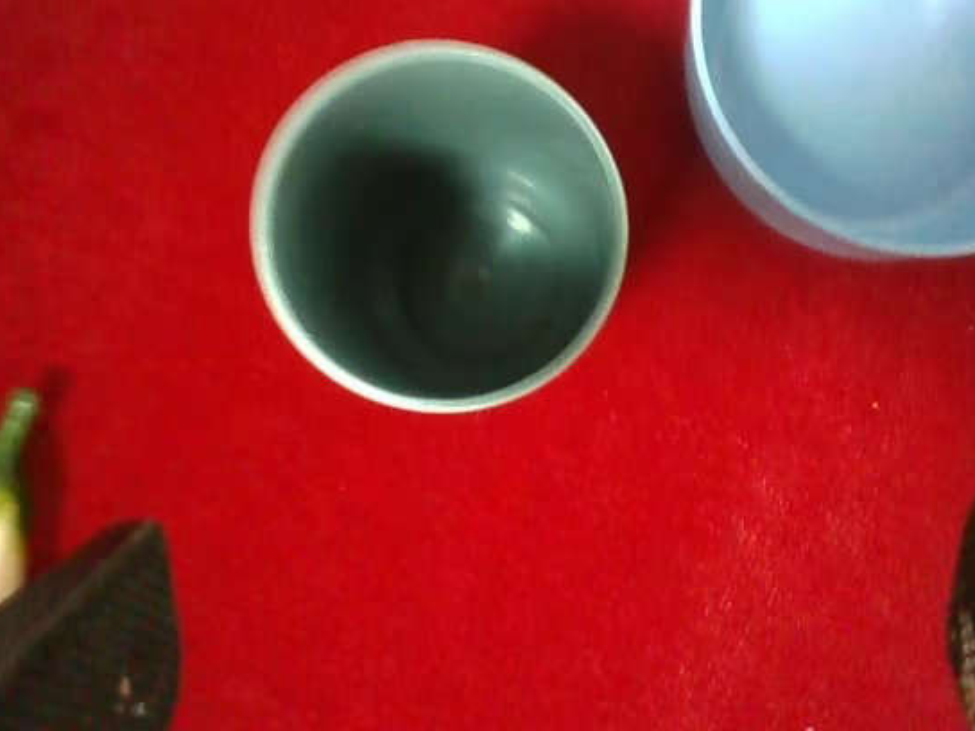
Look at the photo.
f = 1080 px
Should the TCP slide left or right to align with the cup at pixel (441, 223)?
left
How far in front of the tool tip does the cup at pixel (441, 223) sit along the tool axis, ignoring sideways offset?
approximately 0.181 metres
